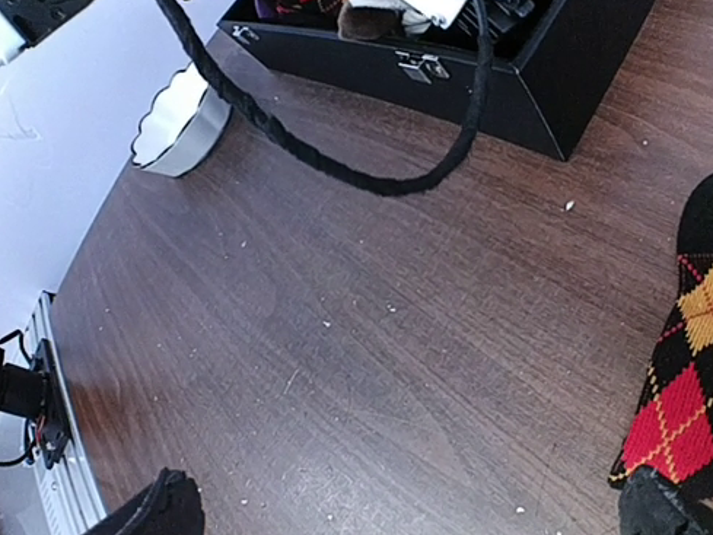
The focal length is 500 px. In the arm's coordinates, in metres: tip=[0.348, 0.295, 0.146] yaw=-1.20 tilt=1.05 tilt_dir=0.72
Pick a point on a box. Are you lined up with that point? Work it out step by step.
Box: pixel (569, 69)
Where the gripper would land if it went straight down: (564, 495)
Gap right in the picture: about 0.049 m
Gap up in the picture: about 0.185 m
Picture right, in the arm's axes = (cos(yaw), sin(yaw)) = (cos(-1.20), sin(-1.20)) = (0.362, -0.932)
Picture up, in the arm's axes = (-sin(yaw), cos(yaw)) = (0.932, 0.362)
Move = gap right * picture right + gap up * picture up = 0.049 * (0.362, -0.932) + 0.185 * (0.932, 0.362) = (0.190, 0.021) m
Goal = tip + move = (0.348, 0.295) + (0.190, 0.021) = (0.538, 0.316) m
Distance to move = sqrt(0.190^2 + 0.021^2) = 0.191 m
Lined up (within 0.02 m)? 0.191 >= 0.02, so no
